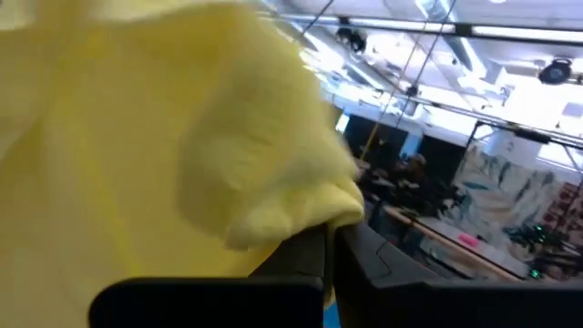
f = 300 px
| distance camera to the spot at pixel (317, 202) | 0.09 m. |
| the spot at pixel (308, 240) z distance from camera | 0.07 m. |
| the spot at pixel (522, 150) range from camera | 3.30 m. |
